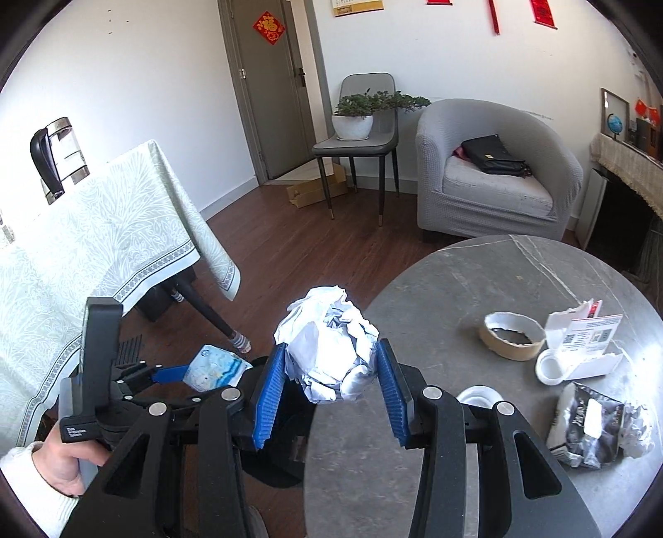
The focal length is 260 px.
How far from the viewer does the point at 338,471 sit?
12.8 cm

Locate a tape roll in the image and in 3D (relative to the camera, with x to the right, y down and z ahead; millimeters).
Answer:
(512,335), at (158, 49, 177)

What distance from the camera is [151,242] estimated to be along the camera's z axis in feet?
1.373

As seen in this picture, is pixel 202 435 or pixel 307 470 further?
pixel 307 470

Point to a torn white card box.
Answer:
[584, 344]

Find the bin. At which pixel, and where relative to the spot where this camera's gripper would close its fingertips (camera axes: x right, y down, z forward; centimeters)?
(274, 468), offset (-14.8, 45.4, 38.4)

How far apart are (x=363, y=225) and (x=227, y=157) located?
1.343 meters

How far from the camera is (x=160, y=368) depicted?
0.726 ft

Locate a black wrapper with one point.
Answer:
(589, 426)

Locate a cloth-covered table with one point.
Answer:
(104, 257)

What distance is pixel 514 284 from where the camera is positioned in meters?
0.218

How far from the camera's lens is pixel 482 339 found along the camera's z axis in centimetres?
17.9

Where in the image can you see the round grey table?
[477,290]

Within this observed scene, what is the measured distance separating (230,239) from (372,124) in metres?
1.072

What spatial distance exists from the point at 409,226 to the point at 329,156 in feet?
1.806

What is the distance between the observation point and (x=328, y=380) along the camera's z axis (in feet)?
0.327

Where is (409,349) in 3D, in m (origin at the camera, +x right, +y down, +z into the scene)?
(0.062, 0.056, 0.190)

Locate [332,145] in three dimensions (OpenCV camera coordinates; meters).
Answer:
(0.011, -0.685, 1.176)

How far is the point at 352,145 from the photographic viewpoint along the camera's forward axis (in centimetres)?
113.1

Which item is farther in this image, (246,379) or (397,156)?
(397,156)

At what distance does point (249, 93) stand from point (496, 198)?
6.792 ft

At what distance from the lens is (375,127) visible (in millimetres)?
1282

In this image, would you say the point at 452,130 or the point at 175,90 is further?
the point at 175,90
